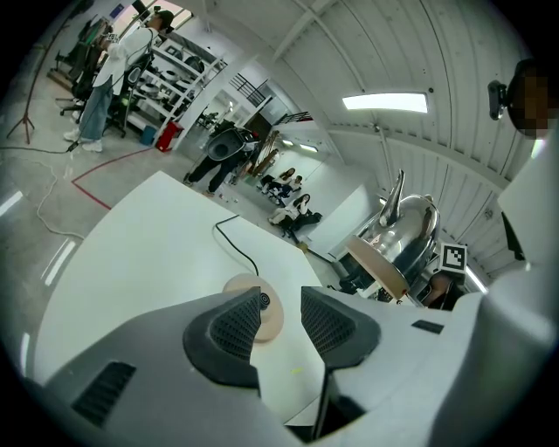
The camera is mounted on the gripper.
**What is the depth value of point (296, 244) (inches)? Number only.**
138.7

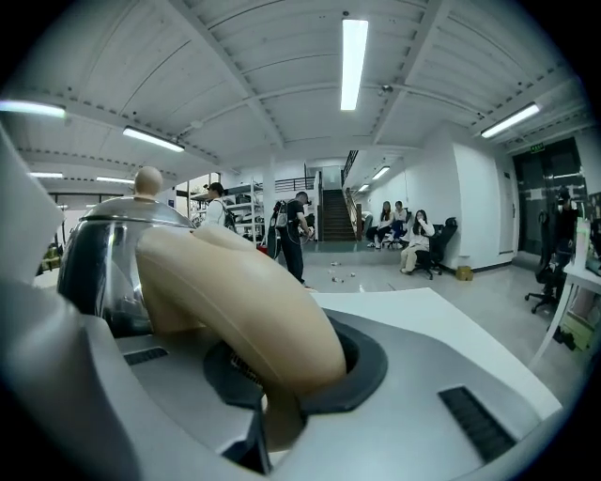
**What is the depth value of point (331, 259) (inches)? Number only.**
127.0

